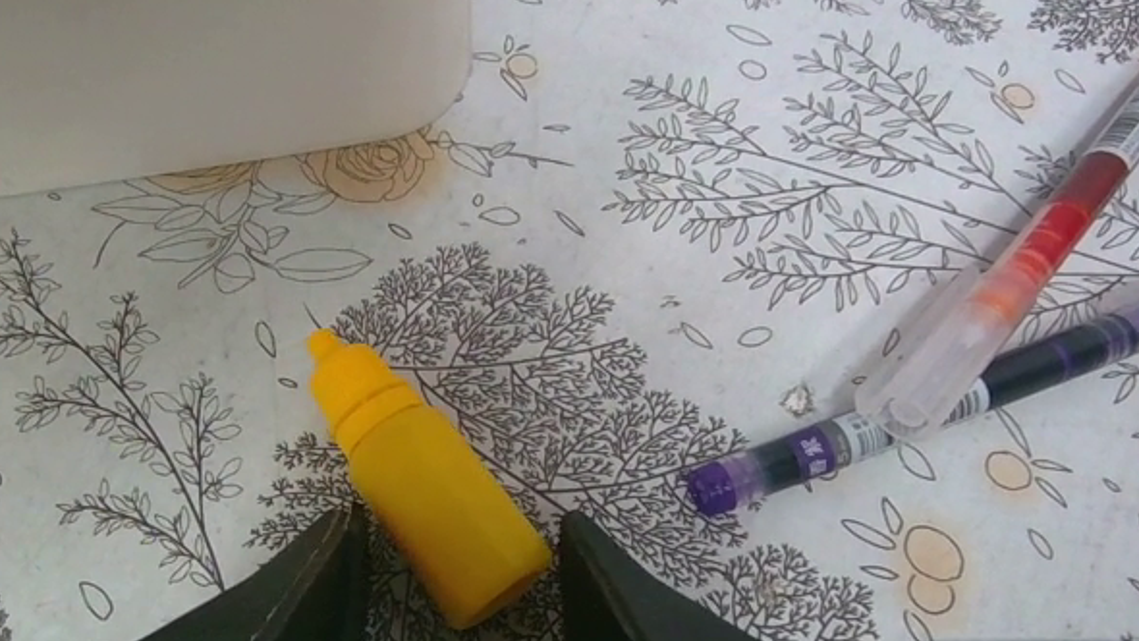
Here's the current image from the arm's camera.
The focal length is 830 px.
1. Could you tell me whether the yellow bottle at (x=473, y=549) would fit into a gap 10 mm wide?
no
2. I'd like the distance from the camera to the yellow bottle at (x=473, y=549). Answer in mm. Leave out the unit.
136
